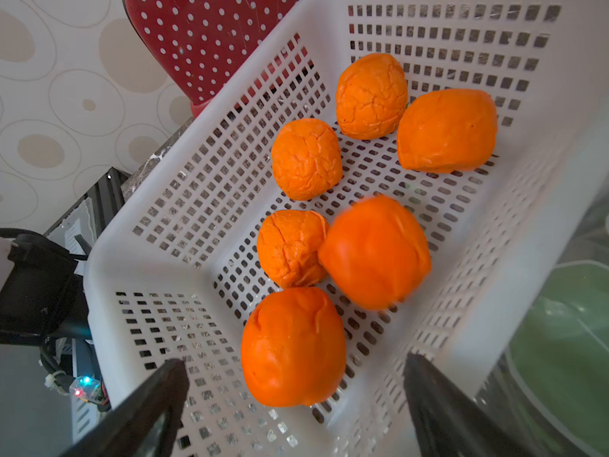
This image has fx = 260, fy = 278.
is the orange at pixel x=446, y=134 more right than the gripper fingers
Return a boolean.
True

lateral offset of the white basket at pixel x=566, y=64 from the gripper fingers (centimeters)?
Right: 17.1 cm

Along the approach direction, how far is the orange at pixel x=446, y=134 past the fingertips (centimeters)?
Roughly 13.7 cm

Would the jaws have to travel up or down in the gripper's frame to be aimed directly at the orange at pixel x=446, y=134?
Up

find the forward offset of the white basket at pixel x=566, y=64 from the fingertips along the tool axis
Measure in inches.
Roughly 5.0 in

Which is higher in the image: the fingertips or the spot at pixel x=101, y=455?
The fingertips

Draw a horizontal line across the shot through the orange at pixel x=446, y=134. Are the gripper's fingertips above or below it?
Below

